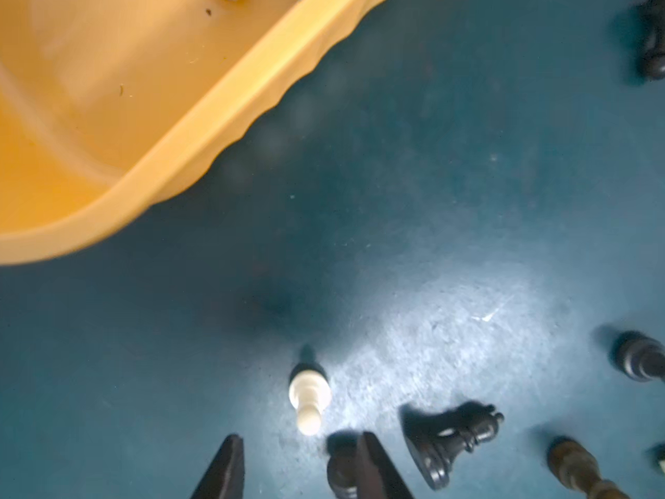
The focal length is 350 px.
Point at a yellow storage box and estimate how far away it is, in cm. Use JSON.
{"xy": [23, 97], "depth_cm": 12.4}
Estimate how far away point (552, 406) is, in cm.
13.6
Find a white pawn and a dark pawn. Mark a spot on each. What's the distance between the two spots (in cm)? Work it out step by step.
White pawn: pixel (308, 388), depth ~ 13.2 cm
Dark pawn: pixel (571, 462), depth ~ 13.1 cm
Gap in the image plane ~ 10.2 cm
Depth gap = 13.2 - 13.1 = 0.1 cm
Straight-line distance = sqrt(gap in the image plane**2 + depth gap**2) = sqrt(10.2**2 + 0.1**2) = 10.2 cm
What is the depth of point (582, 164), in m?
0.123
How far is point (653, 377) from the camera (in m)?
0.125
